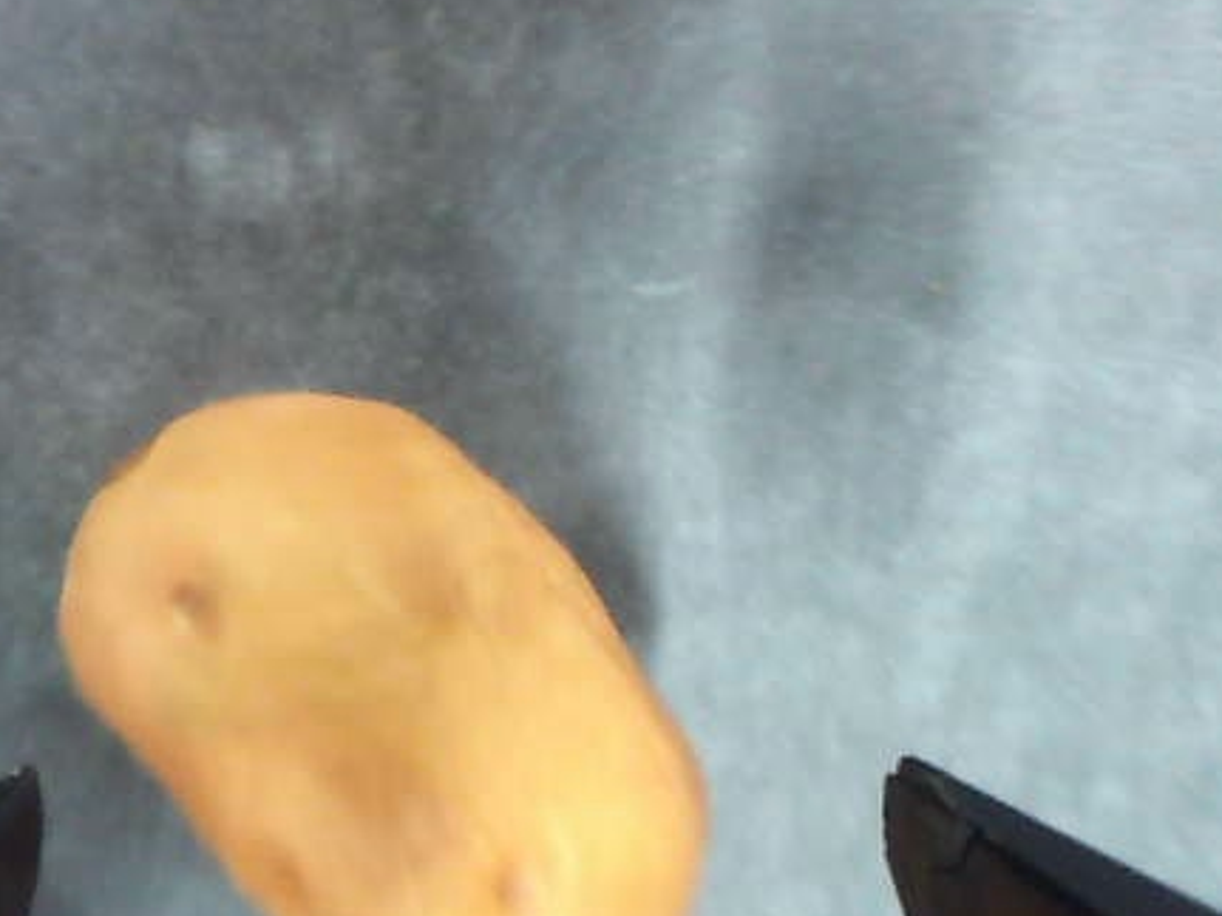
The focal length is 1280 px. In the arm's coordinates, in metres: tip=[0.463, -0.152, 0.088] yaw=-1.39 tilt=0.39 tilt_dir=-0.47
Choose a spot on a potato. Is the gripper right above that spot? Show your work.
Potato: at (384, 693)
Where the gripper would land: (433, 774)
Error right in the image ≈ -0.005 m
Error up in the image ≈ 0.010 m
Image right, in the arm's axes = (cos(yaw), sin(yaw)) = (cos(-1.39), sin(-1.39)) = (0.180, -0.984)
Image up, in the arm's axes = (-sin(yaw), cos(yaw)) = (0.984, 0.180)
Move = error right · image right + error up · image up = -0.005 · (0.180, -0.984) + 0.010 · (0.984, 0.180) = (0.009, 0.007) m
Target = tip + move = (0.463, -0.152) + (0.009, 0.007) = (0.472, -0.145) m
Length of the move = √(0.009² + 0.007²) = 0.011 m
Lined up (within 0.02 m)? 0.011 < 0.02, so yes
